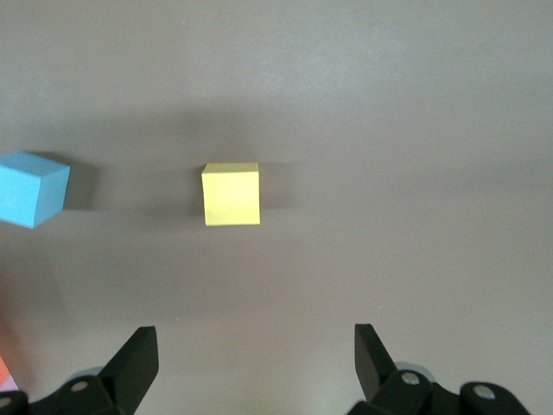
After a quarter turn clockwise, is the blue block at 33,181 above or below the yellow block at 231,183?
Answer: Above.
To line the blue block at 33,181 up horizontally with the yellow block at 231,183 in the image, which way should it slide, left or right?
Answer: Right.
